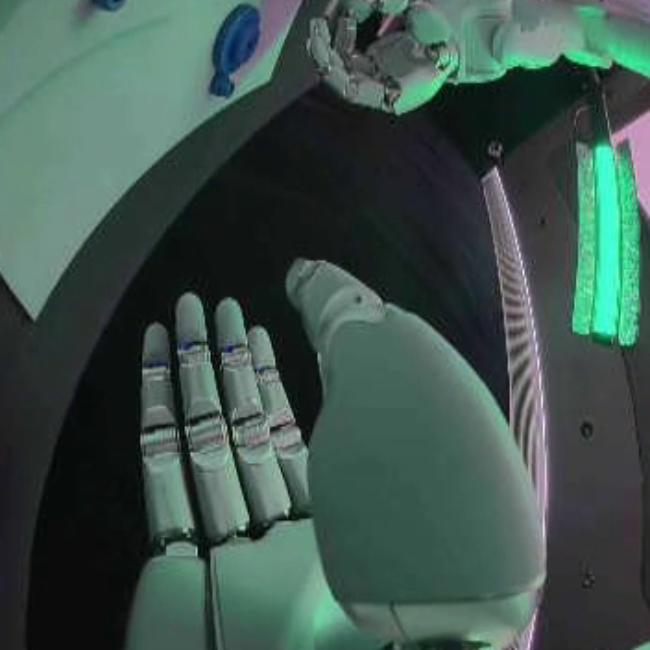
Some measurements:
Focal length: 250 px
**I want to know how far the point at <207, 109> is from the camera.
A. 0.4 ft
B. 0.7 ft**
B

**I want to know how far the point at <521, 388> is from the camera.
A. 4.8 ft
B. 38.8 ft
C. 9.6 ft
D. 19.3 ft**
A

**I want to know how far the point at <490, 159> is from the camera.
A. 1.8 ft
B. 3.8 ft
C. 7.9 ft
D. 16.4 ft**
C

